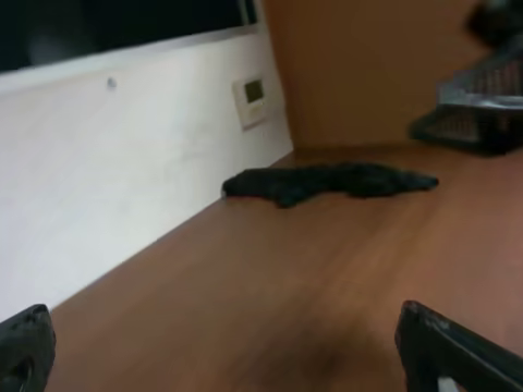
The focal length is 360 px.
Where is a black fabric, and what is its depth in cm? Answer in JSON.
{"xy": [365, 180], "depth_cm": 71.0}
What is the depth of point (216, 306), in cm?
49.9
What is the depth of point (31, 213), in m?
0.579
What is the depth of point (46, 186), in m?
0.593
